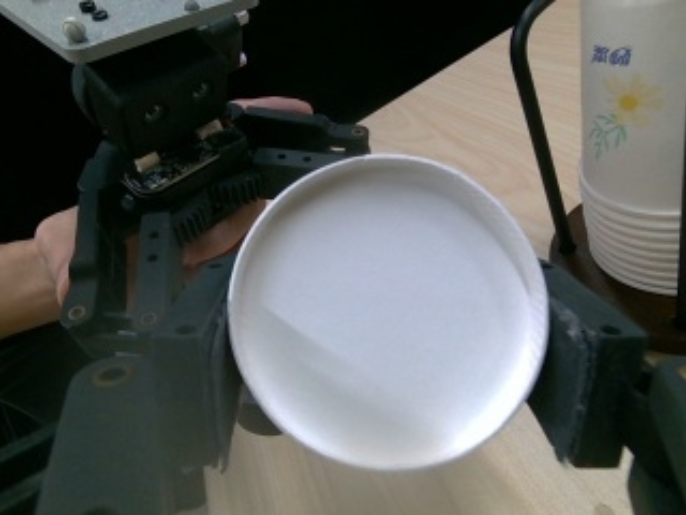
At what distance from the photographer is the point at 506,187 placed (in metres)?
0.314

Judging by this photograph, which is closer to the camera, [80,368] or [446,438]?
[446,438]

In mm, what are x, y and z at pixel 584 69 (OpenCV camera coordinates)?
(88, -69, 171)

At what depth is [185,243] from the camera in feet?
0.557

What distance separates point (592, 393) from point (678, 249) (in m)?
0.141

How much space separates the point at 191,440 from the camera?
0.071 metres

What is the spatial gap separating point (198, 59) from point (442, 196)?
10.8 cm

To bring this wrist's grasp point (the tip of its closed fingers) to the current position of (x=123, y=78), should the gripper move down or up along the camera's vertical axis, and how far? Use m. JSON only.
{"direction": "up", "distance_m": 0.062}

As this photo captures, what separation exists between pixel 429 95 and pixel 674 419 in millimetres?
447

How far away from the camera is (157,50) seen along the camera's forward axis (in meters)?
0.149

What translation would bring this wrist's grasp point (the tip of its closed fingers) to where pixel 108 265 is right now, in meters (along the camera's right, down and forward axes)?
(-0.083, -0.004, 0.038)

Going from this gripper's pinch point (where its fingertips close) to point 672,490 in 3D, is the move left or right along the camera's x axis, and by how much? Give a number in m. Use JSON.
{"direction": "right", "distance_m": 0.038}

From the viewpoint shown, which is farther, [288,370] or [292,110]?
[292,110]

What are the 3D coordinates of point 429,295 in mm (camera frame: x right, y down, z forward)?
(15, 6, 81)

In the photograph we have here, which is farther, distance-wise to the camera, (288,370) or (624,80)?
(624,80)

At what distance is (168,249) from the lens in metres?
0.150

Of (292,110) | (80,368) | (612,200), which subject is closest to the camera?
(612,200)

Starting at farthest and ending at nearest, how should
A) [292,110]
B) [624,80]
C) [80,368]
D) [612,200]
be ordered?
[80,368] > [292,110] > [612,200] > [624,80]

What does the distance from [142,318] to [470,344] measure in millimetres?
96

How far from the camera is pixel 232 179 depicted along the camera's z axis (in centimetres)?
17.9

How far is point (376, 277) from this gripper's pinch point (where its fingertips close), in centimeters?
3.1

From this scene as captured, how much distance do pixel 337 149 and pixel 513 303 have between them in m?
0.125

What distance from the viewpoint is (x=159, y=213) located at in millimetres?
161

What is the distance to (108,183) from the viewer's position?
0.166 meters

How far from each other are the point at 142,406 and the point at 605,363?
6.7cm

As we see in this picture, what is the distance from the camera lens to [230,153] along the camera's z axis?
17.5 centimetres

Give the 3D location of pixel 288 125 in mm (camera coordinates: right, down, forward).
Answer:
(-22, -54, 190)
